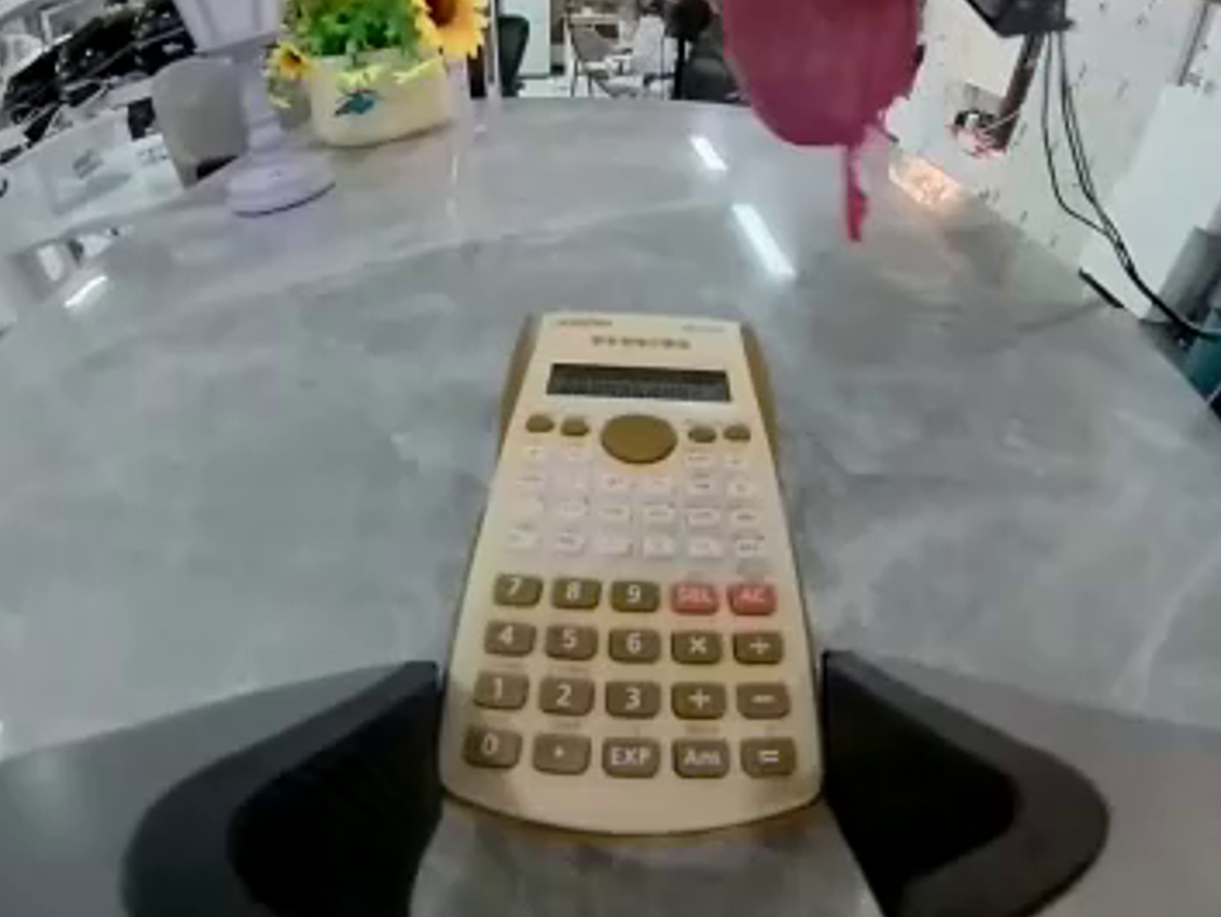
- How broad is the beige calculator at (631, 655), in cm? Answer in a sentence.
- To grasp the beige calculator at (631, 655), the gripper must open about 7.2 cm.
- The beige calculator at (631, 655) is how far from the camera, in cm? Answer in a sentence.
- Seen from the camera, the beige calculator at (631, 655) lies at a depth of 9.8 cm.
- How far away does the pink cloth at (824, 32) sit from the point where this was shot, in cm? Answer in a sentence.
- From the lens, the pink cloth at (824, 32) is about 14.1 cm away.
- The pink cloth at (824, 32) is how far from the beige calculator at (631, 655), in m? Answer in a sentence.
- The real-world distance between the beige calculator at (631, 655) and the pink cloth at (824, 32) is approximately 0.188 m.
